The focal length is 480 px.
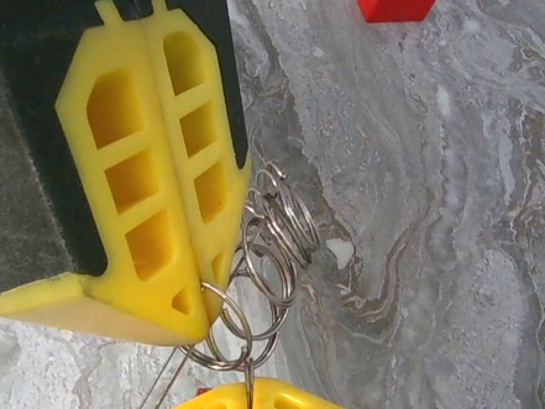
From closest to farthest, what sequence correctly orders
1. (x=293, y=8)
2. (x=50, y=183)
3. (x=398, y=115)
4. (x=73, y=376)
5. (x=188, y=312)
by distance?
(x=50, y=183) → (x=188, y=312) → (x=73, y=376) → (x=398, y=115) → (x=293, y=8)

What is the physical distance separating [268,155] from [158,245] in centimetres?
27.0

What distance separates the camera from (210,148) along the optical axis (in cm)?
9.2

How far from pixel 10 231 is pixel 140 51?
3.4cm

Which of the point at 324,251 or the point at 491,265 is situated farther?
the point at 491,265

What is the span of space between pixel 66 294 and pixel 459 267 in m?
0.320

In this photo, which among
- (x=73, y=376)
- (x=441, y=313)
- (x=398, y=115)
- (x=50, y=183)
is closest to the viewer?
(x=50, y=183)

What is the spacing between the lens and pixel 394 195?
360 millimetres

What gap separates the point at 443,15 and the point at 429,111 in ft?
0.418

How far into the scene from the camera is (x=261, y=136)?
1.170ft

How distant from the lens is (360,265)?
1.070ft

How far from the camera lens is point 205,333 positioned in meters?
0.095

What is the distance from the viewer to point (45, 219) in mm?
63

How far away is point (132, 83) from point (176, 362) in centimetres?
22.5

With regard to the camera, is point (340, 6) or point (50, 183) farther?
point (340, 6)

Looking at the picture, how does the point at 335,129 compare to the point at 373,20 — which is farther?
the point at 373,20

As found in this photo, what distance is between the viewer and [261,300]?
0.298 meters

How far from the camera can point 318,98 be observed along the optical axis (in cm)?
38.7

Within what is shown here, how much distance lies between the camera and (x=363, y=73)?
0.412m

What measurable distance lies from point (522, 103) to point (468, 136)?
0.077m

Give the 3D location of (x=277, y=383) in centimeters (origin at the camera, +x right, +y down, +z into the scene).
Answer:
(0.1, 3.4, 8.9)

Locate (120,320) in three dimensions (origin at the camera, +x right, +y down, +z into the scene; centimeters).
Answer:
(-2.6, 2.0, 8.0)

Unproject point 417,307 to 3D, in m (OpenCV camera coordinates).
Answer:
(0.095, 0.068, 0.321)
